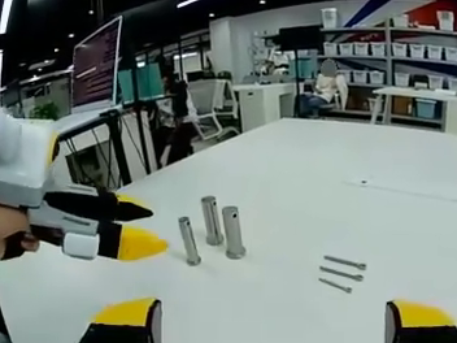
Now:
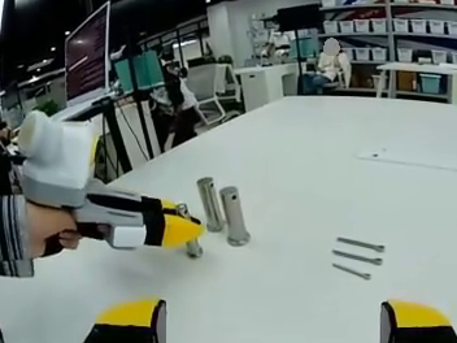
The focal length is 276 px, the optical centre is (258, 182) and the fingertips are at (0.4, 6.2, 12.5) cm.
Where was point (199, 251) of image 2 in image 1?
[197, 260]
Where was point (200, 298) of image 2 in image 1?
[197, 305]
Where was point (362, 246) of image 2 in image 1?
[346, 264]
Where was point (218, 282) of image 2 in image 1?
[215, 292]
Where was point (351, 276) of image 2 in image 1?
[335, 289]
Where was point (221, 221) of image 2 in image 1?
[220, 236]
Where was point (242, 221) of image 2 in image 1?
[239, 237]
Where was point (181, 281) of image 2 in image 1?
[179, 287]
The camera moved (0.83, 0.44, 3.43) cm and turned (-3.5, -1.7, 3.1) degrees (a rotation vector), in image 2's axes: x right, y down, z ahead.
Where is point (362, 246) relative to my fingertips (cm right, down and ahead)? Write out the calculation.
Same point in image 1: (346, 264)
Lens distortion: small
Without the rotation = (346, 264) rotated by (3.5, 1.7, -3.1) degrees = (358, 242)
Shift in x = 358 - 362 = -4 px, too small to triangulate
Depth ~ 26.8 cm
Right of the camera ~ 10.9 cm
Down from the camera ~ 6.6 cm
From the fingertips = (right, down, depth) - fingertips = (10.9, 6.6, 26.8) - (0.4, 6.2, 12.5) = (10.5, 0.4, 14.3) cm
Would the fingertips close on that exact spot? no
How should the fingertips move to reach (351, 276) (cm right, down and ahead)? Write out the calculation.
Same point in image 1: (335, 289)
Lens distortion: too large to triangulate
Depth ~ 23.5 cm
Right of the camera ~ 8.7 cm
Down from the camera ~ 8.7 cm
From the fingertips = (right, down, depth) - fingertips = (8.7, 8.7, 23.5) - (0.4, 6.2, 12.5) = (8.3, 2.5, 11.0) cm
Would the fingertips close on that exact spot? no
